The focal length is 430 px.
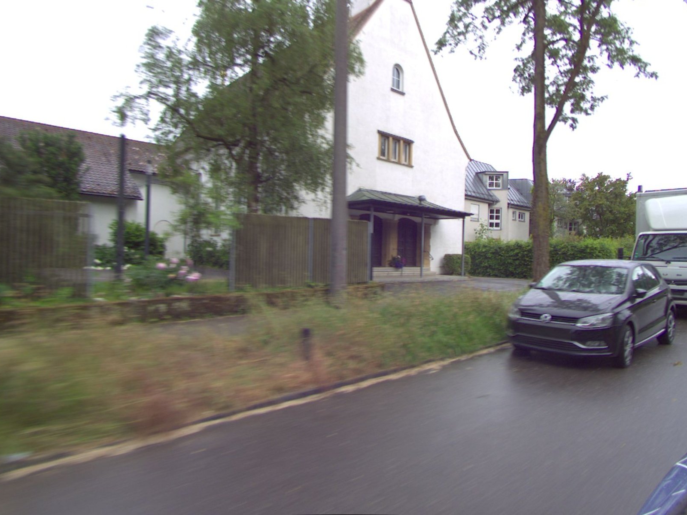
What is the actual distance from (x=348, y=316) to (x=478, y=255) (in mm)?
20936

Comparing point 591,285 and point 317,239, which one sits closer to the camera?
point 591,285

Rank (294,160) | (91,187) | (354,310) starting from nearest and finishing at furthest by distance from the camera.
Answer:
(354,310) → (294,160) → (91,187)

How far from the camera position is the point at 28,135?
16.6m

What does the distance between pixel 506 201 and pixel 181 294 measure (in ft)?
104

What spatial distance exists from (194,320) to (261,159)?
16.1 feet

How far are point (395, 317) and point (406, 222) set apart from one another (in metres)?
14.7

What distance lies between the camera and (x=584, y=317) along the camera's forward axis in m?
5.87

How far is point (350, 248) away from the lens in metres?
11.1

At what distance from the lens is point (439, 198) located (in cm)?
2248

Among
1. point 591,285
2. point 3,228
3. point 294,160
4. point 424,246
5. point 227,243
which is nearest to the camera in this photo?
point 3,228

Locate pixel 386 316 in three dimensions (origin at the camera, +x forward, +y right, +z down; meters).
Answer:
(7.10, 0.71, 0.95)

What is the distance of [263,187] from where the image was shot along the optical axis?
39.0 ft

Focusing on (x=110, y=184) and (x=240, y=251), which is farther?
(x=110, y=184)

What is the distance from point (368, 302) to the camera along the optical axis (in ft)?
22.8

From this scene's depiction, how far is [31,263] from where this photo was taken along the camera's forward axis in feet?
23.4

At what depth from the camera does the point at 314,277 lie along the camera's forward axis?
10.4 meters

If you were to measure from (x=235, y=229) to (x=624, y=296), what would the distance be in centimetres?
705

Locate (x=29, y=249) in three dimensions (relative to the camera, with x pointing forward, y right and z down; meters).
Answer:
(8.03, -5.87, -0.13)

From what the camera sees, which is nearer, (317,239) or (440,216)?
(317,239)

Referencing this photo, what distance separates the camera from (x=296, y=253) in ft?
32.8

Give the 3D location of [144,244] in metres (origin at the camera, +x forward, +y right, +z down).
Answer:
(17.37, -8.06, -0.52)

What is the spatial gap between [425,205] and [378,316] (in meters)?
12.1
